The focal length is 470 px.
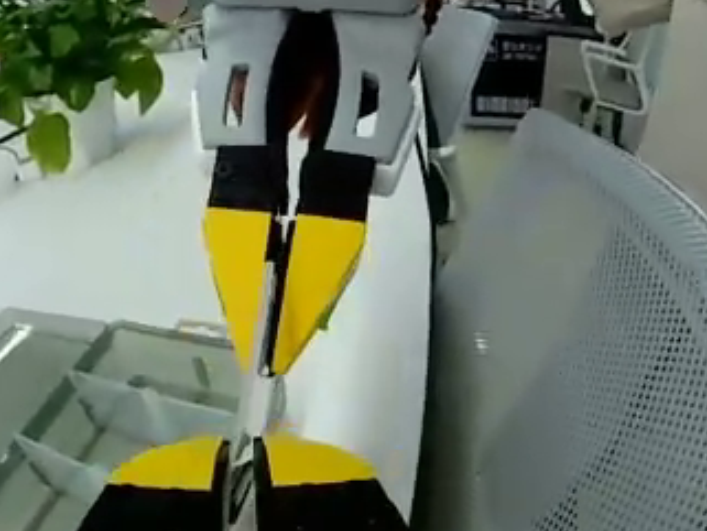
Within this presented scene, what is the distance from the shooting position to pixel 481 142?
2.979 meters

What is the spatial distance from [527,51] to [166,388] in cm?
295.4

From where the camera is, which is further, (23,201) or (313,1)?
(23,201)

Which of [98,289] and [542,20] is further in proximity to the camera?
[542,20]

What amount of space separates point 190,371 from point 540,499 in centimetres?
20.9

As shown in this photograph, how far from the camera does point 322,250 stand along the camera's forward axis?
129 millimetres

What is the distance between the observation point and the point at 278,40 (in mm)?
149

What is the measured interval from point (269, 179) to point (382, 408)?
182mm

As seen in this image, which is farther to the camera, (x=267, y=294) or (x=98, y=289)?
(x=98, y=289)

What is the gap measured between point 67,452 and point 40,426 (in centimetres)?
2.7

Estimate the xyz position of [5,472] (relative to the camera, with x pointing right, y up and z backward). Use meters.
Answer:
(-0.169, -0.113, -0.172)

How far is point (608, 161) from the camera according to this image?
0.731 ft

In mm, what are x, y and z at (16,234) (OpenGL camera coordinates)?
(-391, 32, -441)

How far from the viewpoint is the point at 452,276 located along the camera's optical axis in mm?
359

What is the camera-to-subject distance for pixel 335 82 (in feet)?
0.504

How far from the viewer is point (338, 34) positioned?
0.494 ft

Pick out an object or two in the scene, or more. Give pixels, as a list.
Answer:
- thin clear divider [265, 393]

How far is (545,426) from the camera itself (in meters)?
0.203
